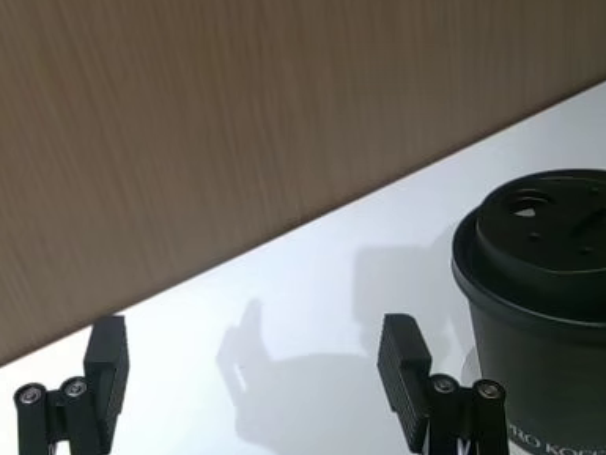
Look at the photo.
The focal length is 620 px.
<question>Please give distance of the point at 96,301 from the point at 84,425.
a. 0.266 m
b. 0.067 m
c. 0.133 m</question>
<answer>a. 0.266 m</answer>
<question>Find the real distance, not the image one, between the point at 487,334 and the point at 565,321.
a. 0.056 m
b. 0.037 m
c. 0.132 m
d. 0.086 m</question>
<answer>b. 0.037 m</answer>
<question>How far is the point at 565,321 from me, looking through this camera?
a. 0.206 m
b. 0.131 m</question>
<answer>a. 0.206 m</answer>
